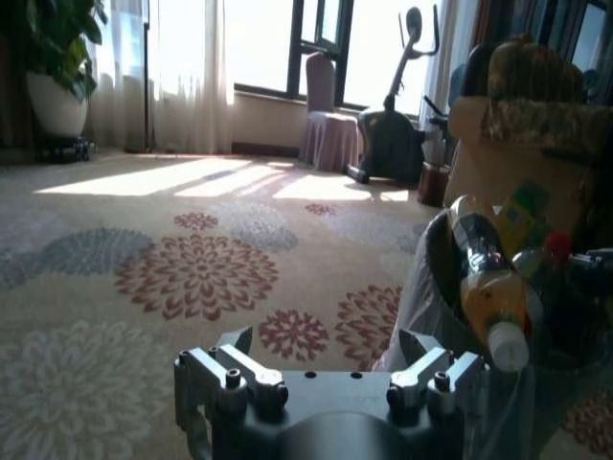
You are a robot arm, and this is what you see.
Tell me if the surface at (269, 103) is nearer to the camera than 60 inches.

No.

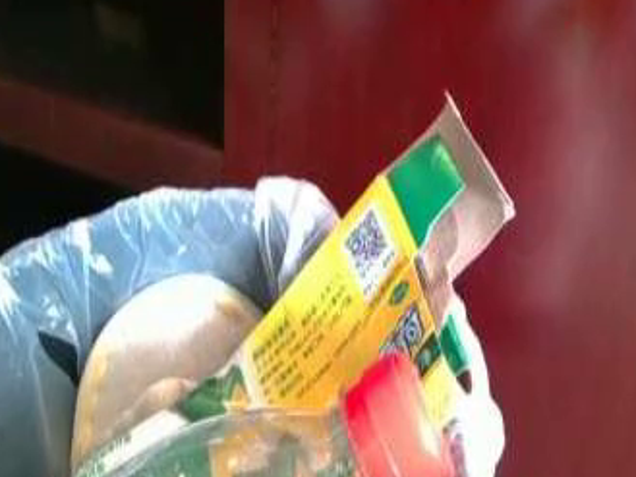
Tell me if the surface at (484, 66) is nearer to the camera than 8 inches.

No.

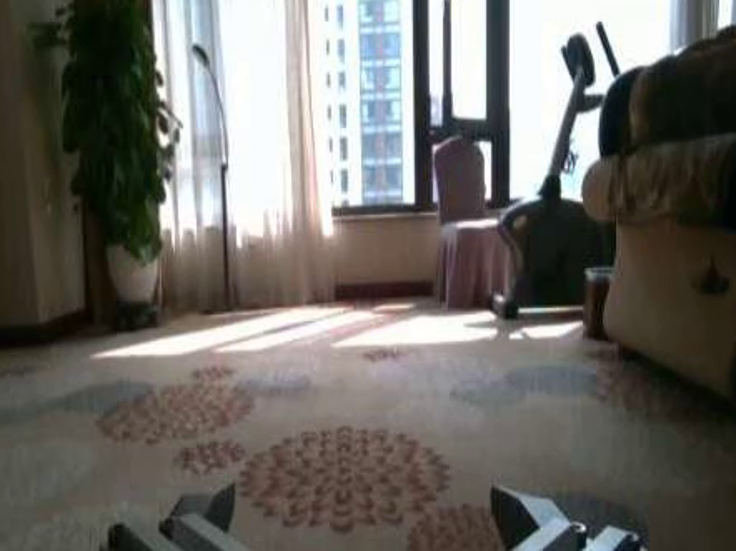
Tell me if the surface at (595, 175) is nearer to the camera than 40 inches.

No.

